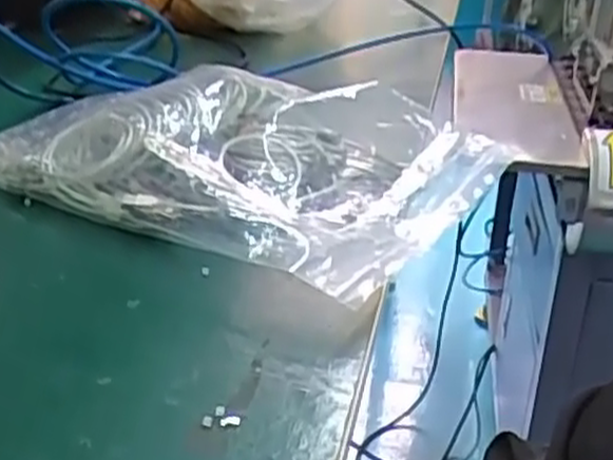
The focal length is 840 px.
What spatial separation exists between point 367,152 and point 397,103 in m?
0.059

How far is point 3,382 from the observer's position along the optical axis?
1.663ft

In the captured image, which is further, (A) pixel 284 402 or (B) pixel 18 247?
(B) pixel 18 247

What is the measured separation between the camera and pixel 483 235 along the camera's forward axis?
6.556ft

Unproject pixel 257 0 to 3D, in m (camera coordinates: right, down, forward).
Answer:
(-0.079, -0.375, 1.373)

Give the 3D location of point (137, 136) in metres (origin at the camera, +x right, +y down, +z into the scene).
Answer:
(-0.154, -0.085, 0.767)

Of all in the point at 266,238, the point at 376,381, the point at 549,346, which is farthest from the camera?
the point at 376,381

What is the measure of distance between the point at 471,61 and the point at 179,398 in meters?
0.839

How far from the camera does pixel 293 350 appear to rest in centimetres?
56.4

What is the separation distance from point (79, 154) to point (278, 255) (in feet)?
0.991

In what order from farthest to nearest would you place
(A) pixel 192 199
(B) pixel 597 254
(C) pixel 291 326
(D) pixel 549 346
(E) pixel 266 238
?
(D) pixel 549 346, (B) pixel 597 254, (A) pixel 192 199, (E) pixel 266 238, (C) pixel 291 326

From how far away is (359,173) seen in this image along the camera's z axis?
0.811 metres

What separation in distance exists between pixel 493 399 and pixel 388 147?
989 mm

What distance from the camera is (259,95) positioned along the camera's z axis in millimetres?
869

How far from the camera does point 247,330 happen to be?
1.908ft

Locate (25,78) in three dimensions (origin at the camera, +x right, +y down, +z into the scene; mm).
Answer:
(-359, -194, 1072)

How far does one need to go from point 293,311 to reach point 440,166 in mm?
281

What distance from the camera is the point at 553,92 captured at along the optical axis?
1069 mm

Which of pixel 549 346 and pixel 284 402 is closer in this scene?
pixel 284 402

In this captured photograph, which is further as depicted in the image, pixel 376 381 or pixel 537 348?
pixel 376 381

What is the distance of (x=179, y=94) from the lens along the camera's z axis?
2.692ft

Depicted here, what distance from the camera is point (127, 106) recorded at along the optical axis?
796 mm

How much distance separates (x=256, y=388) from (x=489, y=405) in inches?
49.16
